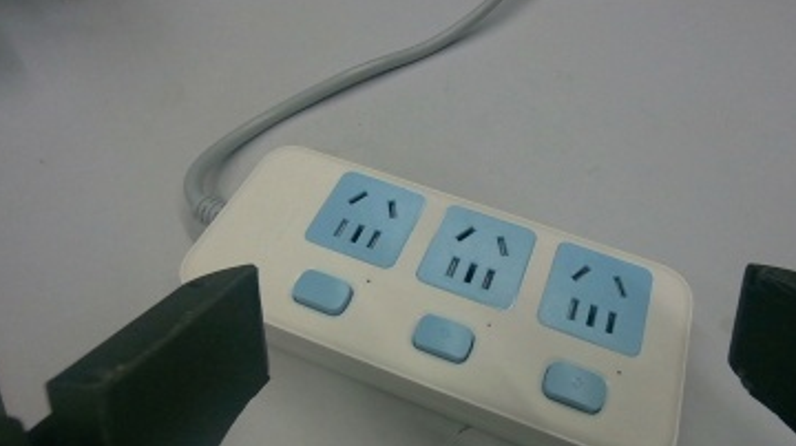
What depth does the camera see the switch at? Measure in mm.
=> 148 mm
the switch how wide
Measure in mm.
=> 12 mm
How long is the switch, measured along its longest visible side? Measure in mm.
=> 18 mm
